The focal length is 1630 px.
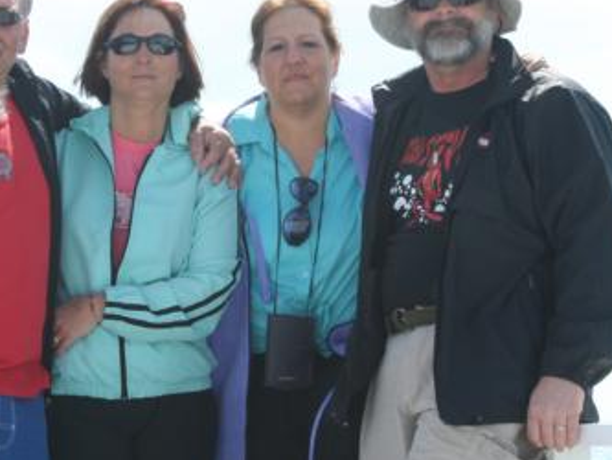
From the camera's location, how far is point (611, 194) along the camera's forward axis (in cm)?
359

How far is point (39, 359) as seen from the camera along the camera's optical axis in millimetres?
3831

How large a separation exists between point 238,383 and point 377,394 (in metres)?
0.38

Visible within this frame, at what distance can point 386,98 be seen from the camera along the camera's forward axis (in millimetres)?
4021

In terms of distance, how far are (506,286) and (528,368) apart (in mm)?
190

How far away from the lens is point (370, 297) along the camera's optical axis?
3791 mm

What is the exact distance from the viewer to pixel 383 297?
3804 mm

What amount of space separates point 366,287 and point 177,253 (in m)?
0.48

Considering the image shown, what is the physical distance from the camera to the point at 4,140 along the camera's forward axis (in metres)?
3.85

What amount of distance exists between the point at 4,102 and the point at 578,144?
4.57 feet

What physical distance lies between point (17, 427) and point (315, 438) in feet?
2.41

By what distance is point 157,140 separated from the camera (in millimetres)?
4081

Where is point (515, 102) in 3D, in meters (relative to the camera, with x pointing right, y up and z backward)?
(0.48, 0.29, -3.73)

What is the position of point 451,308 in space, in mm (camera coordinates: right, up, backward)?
(320, -172, -3615)

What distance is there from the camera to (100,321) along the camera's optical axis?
3864 mm

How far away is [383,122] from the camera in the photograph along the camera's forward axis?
3943 millimetres

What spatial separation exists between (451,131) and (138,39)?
81cm

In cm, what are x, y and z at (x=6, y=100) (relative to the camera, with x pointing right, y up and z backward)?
(-74, 32, -399)
